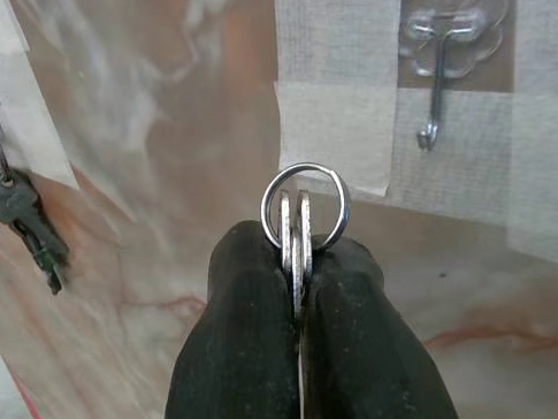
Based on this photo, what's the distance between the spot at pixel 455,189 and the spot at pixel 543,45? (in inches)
It's about 1.5 inches.
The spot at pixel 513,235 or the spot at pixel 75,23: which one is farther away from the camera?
That's the spot at pixel 75,23.
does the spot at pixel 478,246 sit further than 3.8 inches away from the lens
Yes.
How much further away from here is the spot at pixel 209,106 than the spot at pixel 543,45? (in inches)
Close to 2.1 inches.
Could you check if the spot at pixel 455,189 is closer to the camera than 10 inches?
Yes.
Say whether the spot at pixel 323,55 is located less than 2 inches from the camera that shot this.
No.
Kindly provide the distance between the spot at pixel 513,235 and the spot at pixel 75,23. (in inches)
Looks like 6.2 inches.
